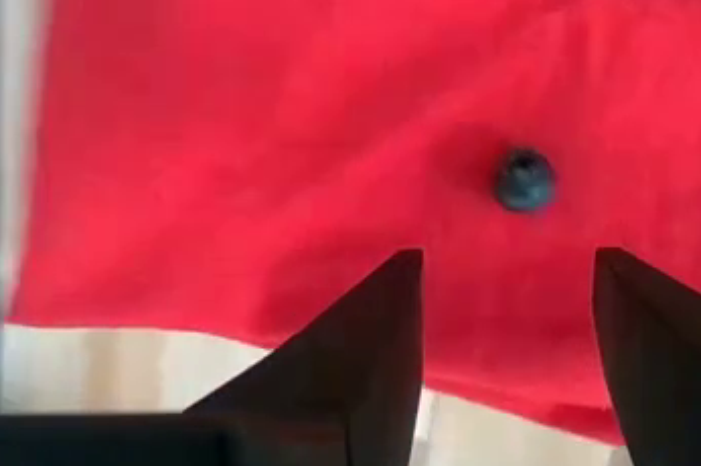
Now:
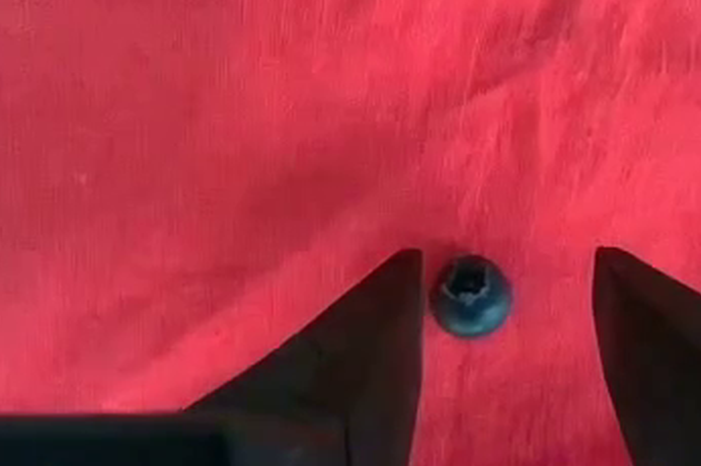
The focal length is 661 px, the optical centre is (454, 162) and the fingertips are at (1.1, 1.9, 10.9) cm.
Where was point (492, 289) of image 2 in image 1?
[542, 175]
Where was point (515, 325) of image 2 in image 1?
[559, 207]
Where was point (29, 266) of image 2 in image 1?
[192, 127]
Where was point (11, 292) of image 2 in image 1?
[176, 146]
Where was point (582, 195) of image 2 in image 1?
[622, 102]
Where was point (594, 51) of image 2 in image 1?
out of view
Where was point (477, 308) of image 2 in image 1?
[529, 188]
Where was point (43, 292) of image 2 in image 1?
[200, 148]
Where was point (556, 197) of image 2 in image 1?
[600, 102]
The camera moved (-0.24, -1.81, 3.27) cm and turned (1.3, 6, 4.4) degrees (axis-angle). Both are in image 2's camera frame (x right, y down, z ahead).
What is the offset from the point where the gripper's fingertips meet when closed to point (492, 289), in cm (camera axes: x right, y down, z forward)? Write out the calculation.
In image 1: (542, 175)
Lens distortion: small
Corrected for the turn = (542, 175) rotated by (-1.3, -6, -4.4) degrees = (474, 186)
Disparity in y = 186 - 289 = -103 px
Pixels from centre = 186 - 162 = 24 px
Depth = (focal length * move down - pixels from centre * move ahead) / disparity = (661 * (-1.81) - 24 * 3.27) / (-103) = (-1196.41 - 78.48) / (-103) = -1274.89 / (-103) = 12.4 cm
Right of the camera = (x - centre x) * depth / focal length = (492 - 454) * 12.4 / 661 = 0.7 cm
Down from the camera = (y - centre y) * depth / focal length = (289 - 162) * 12.4 / 661 = 2.4 cm
Offset = (right, down, depth) - fingertips = (0.7, 2.4, 12.4) - (1.1, 1.9, 10.9) = (-0.4, 0.5, 1.5) cm
Between the fingers? maybe
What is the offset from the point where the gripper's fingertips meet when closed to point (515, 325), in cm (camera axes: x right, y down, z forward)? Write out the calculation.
In image 1: (559, 207)
Lens distortion: small
Corrected for the turn = (559, 207) rotated by (-1.3, -6, -4.4) degrees = (493, 216)
Disparity in y = 216 - 325 = -109 px
Pixels from centre = 216 - 162 = 54 px
Depth = (focal length * move down - pixels from centre * move ahead) / disparity = (661 * (-1.81) - 54 * 3.27) / (-109) = (-1196.41 - 176.58) / (-109) = -1372.99 / (-109) = 12.6 cm
Right of the camera = (x - centre x) * depth / focal length = (515 - 454) * 12.6 / 661 = 1.2 cm
Down from the camera = (y - centre y) * depth / focal length = (325 - 162) * 12.6 / 661 = 3.1 cm
Offset = (right, down, depth) - fingertips = (1.2, 3.1, 12.6) - (1.1, 1.9, 10.9) = (0.1, 1.2, 1.7) cm
Between the fingers? no
